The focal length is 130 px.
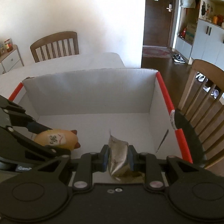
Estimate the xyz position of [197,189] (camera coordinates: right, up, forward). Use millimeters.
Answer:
(40, -37, 42)

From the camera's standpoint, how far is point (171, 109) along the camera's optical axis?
0.146 m

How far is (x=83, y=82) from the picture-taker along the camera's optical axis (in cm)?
22.8

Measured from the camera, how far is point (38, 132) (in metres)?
0.183

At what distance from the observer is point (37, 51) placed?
0.951m

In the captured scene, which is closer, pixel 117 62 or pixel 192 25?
pixel 117 62

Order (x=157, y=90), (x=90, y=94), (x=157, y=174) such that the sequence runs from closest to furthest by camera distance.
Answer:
1. (x=157, y=174)
2. (x=157, y=90)
3. (x=90, y=94)

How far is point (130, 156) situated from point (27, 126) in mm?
158

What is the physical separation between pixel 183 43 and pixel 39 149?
2838mm

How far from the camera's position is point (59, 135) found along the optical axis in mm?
180

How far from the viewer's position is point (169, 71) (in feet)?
6.127

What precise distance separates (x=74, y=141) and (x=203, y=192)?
0.611 feet

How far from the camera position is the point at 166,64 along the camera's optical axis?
203.8 centimetres

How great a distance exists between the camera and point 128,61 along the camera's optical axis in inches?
49.19

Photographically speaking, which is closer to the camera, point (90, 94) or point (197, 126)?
point (90, 94)

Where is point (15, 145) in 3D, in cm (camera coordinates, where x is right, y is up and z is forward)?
(-9.2, -3.0, 9.4)

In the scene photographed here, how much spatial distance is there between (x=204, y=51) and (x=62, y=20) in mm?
2025
